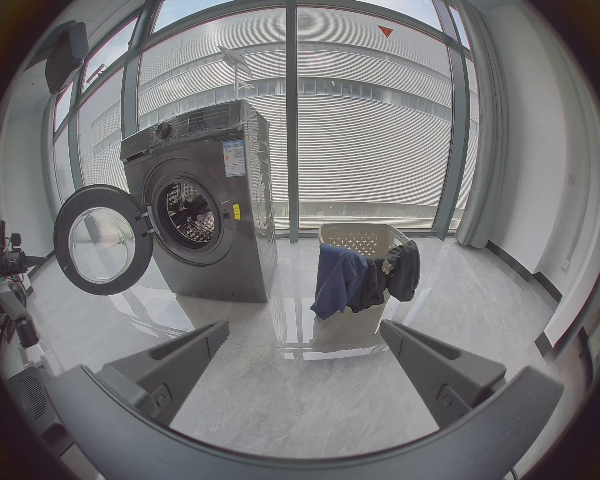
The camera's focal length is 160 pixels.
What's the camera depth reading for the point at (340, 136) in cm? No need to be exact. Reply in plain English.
It's 108 centimeters away.
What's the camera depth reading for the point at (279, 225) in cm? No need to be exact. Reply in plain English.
It's 141 centimeters away.
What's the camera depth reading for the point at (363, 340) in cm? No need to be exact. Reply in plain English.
It's 58 centimeters away.
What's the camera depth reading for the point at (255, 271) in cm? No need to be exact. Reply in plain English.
It's 66 centimeters away.
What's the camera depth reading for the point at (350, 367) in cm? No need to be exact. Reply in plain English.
It's 49 centimeters away.
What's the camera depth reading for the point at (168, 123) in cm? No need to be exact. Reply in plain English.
It's 37 centimeters away.
